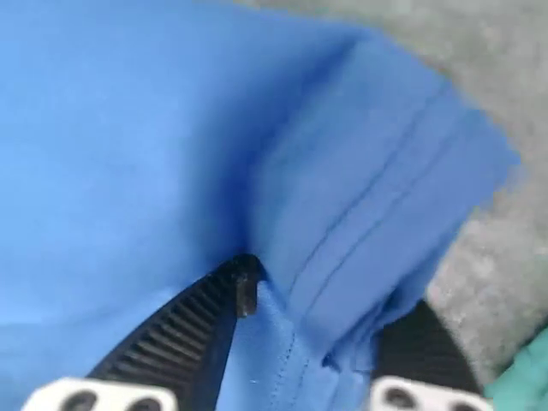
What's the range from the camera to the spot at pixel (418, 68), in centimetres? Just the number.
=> 9.0
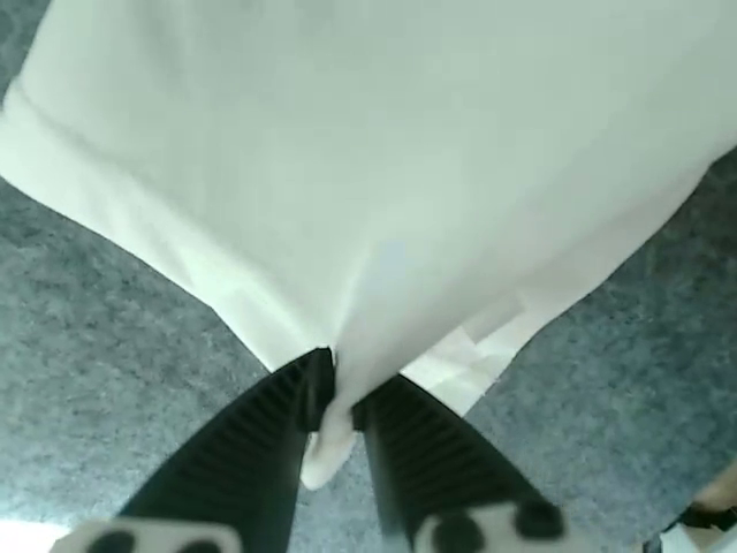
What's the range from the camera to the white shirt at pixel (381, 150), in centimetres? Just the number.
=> 15.3
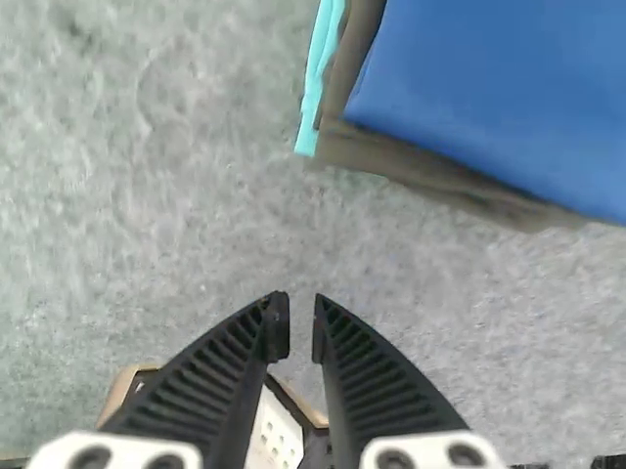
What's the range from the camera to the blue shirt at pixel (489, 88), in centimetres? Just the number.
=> 15.0
